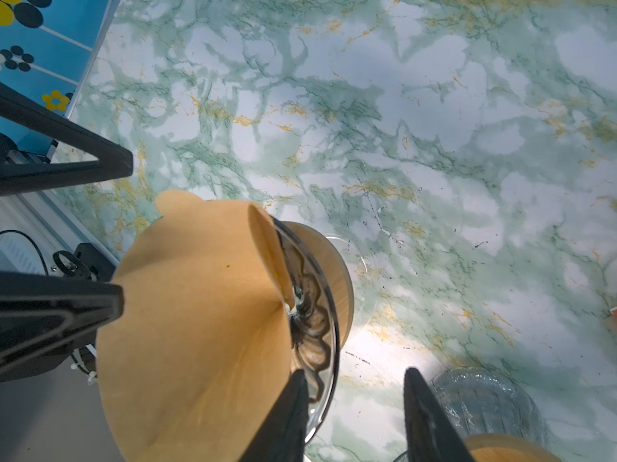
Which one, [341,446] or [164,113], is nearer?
[341,446]

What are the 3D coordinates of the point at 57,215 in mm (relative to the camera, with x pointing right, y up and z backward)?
(-362, 22, -480)

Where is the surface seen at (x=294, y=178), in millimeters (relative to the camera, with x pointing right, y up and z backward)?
(-12, 55, -318)

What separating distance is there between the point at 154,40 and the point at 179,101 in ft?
0.300

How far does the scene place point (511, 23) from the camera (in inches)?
8.82

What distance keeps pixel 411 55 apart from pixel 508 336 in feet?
0.886

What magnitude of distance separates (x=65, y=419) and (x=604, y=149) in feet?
2.373

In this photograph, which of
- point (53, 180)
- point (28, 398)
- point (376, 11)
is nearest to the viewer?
point (53, 180)

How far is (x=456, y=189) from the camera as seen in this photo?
246 millimetres

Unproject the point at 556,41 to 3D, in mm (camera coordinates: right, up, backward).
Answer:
(219, 158, -209)

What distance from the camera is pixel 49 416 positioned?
1.585 ft

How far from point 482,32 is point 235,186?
301 mm

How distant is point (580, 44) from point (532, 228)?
15.6cm

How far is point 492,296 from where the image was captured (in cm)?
23.4

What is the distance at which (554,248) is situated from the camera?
21.2 centimetres

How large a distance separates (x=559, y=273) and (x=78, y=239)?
0.595 m

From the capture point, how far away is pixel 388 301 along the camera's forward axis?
27.5 cm

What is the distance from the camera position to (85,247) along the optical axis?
1.447ft

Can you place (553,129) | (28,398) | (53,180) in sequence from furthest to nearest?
1. (28,398)
2. (553,129)
3. (53,180)

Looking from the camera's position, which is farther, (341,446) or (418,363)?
(341,446)

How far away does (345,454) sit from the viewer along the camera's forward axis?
295mm

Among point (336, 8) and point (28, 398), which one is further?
point (28, 398)

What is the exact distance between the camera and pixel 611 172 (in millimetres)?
193
